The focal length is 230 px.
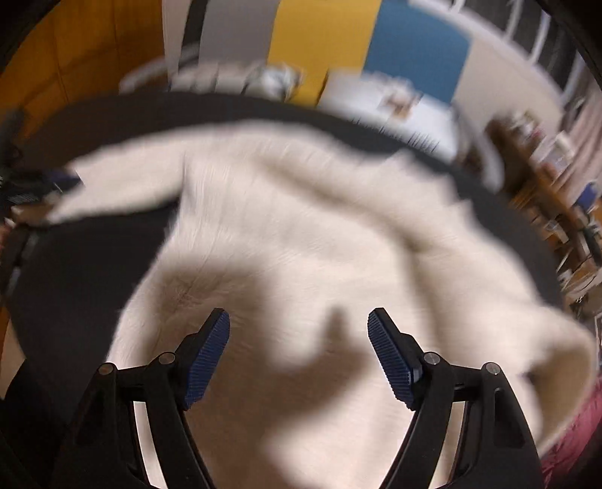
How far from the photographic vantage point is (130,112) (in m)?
0.341

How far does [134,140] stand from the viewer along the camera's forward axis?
281mm

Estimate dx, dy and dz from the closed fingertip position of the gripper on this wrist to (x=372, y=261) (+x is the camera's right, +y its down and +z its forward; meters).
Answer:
(0.064, -0.028, 0.065)

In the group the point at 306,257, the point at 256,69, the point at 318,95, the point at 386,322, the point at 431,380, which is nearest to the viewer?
the point at 431,380

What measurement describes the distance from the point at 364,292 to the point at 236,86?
751mm

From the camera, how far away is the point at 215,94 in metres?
0.374

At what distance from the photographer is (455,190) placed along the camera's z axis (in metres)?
0.308

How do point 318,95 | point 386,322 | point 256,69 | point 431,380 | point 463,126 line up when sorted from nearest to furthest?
1. point 431,380
2. point 386,322
3. point 463,126
4. point 256,69
5. point 318,95

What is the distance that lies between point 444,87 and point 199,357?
1.053 metres

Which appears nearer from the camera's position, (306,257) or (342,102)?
(306,257)

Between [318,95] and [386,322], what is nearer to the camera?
[386,322]

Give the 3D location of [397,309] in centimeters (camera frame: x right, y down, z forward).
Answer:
(8.3, 4.8, 17.5)

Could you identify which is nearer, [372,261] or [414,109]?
[372,261]

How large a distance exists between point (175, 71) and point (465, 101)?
1.407 meters

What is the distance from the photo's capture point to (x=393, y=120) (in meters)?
0.585

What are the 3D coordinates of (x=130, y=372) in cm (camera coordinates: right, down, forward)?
(-6.4, 4.6, 6.2)

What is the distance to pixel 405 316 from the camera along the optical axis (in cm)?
17.1

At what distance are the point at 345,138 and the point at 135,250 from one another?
312 millimetres

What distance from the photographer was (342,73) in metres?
0.688

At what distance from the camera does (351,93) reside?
0.614 meters

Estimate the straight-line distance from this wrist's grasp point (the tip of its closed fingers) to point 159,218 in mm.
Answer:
176

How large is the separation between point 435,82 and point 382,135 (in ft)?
2.142

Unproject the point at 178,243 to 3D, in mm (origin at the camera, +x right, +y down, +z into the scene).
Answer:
(-107, -8, 190)

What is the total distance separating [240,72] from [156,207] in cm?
74.7

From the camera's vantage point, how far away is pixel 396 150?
32.1 cm

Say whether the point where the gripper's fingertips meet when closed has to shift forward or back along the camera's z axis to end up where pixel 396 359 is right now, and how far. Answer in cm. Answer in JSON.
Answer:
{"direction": "back", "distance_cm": 5.1}

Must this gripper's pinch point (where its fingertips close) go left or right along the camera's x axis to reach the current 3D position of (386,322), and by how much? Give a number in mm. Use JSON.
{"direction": "right", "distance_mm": 41}
